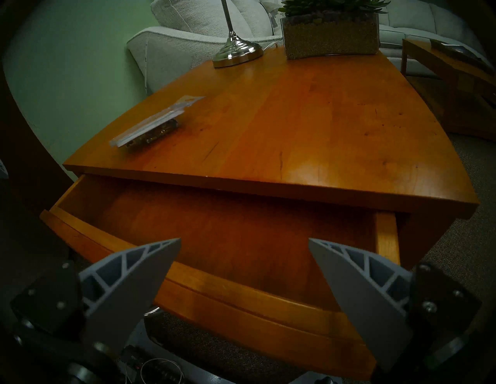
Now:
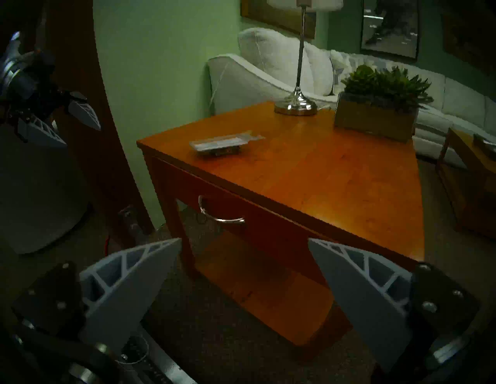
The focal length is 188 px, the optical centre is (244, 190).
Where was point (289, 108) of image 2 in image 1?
[230, 57]
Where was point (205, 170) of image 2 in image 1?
[135, 169]
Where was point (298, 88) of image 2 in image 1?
[232, 33]
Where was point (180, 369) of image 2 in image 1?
[220, 378]
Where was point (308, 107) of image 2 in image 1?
[251, 49]
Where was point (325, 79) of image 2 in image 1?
[262, 24]
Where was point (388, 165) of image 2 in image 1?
[369, 82]
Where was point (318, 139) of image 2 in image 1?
[273, 79]
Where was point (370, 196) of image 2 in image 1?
[369, 125]
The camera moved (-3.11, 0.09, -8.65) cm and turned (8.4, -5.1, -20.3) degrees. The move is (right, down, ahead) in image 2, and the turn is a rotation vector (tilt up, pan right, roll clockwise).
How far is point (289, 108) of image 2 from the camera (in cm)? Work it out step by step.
In image 1: (230, 57)
Lens distortion: too large to triangulate
Depth by eye ~ 59.6 cm
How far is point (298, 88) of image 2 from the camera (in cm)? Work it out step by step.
In image 1: (232, 33)
Lens distortion: too large to triangulate
Depth by eye ~ 60.6 cm
